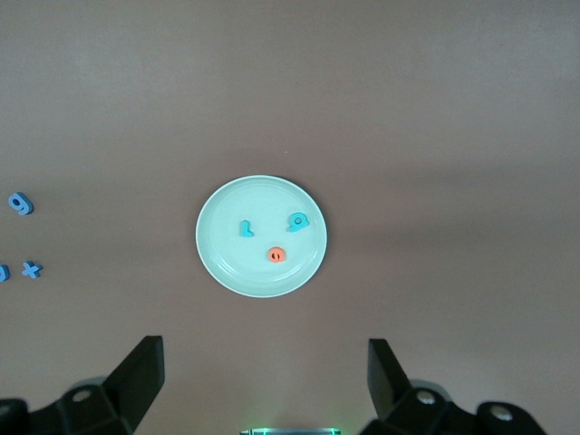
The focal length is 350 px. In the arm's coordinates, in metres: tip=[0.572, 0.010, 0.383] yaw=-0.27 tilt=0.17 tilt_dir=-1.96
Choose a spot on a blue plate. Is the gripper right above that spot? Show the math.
Blue plate: at (260, 230)
Where the gripper would land: (287, 189)
Gap right in the picture ≈ -0.043 m
Gap up in the picture ≈ -0.067 m
Picture right, in the arm's axes = (cos(yaw), sin(yaw)) = (cos(-0.27), sin(-0.27)) = (0.964, -0.267)
Picture up, in the arm's axes = (-sin(yaw), cos(yaw)) = (0.267, 0.964)
Move = gap right · picture right + gap up · picture up = -0.043 · (0.964, -0.267) + (-0.067) · (0.267, 0.964) = (-0.059, -0.053) m
Target = tip + move = (0.572, 0.010) + (-0.059, -0.053) = (0.513, -0.043) m
Distance to move = √((-0.059)² + (-0.053)²) = 0.079 m
Lined up (within 0.02 m)? 0.079 ≥ 0.02, so no
